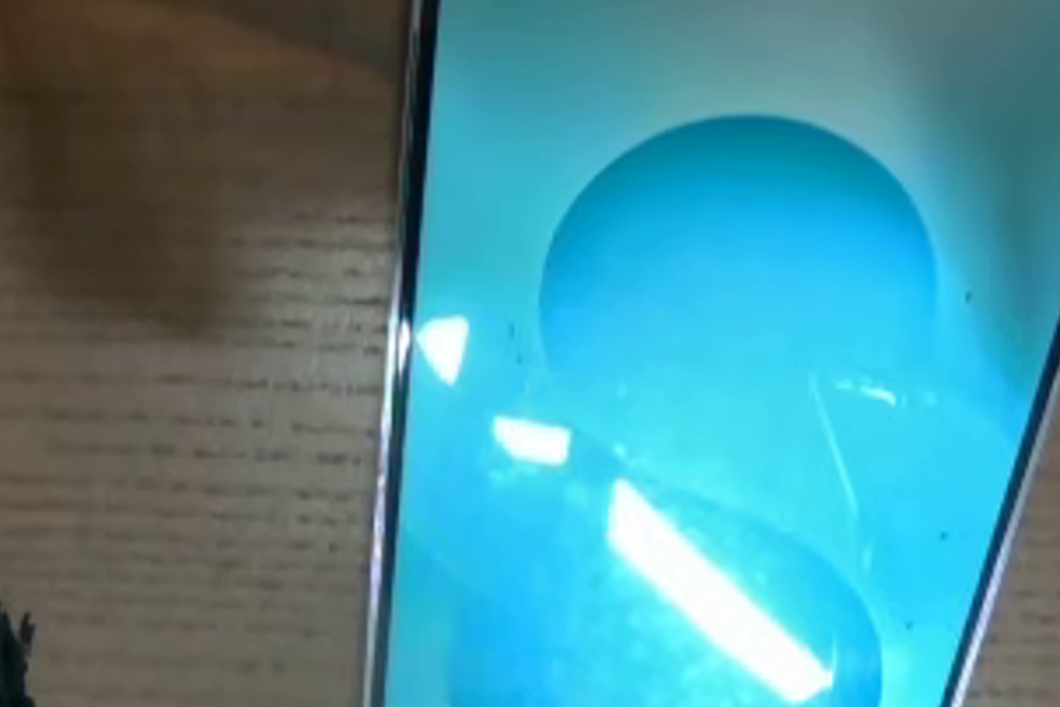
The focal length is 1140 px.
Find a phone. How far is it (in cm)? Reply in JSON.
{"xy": [788, 33], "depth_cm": 10.7}
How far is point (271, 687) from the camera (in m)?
0.14
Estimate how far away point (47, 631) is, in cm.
14.0
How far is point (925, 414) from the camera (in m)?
0.12
